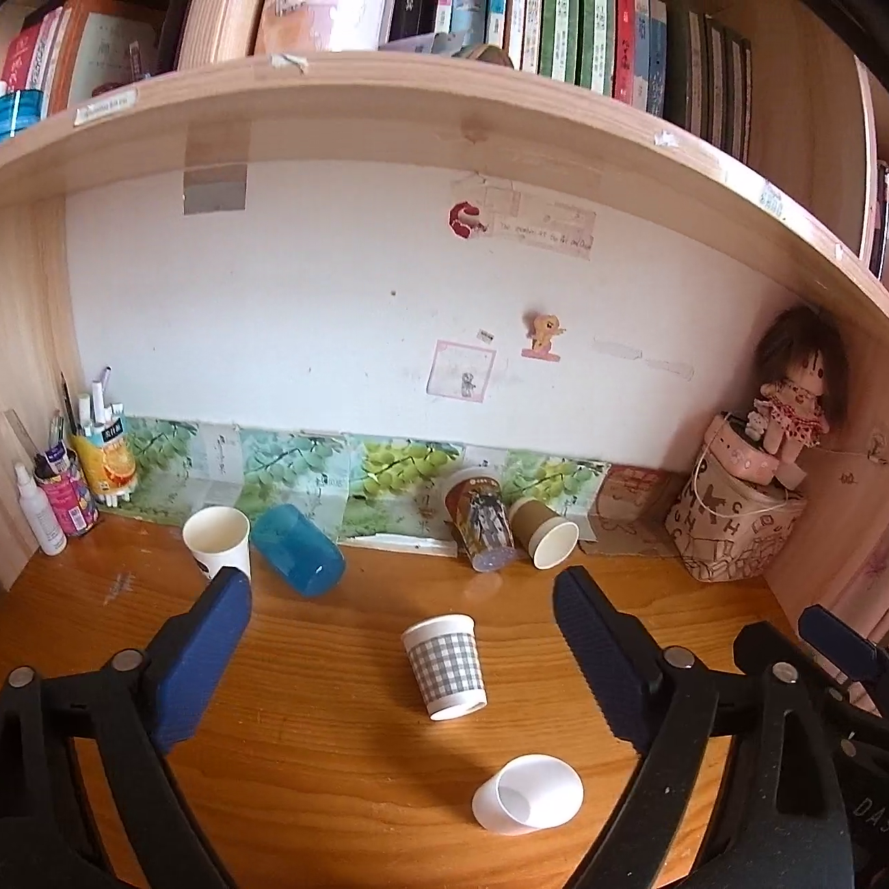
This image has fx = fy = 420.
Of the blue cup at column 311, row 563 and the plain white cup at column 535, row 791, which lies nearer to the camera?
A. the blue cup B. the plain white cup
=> B
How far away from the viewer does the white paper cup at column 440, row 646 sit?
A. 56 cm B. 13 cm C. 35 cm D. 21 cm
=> C
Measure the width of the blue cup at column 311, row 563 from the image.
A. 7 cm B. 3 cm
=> A
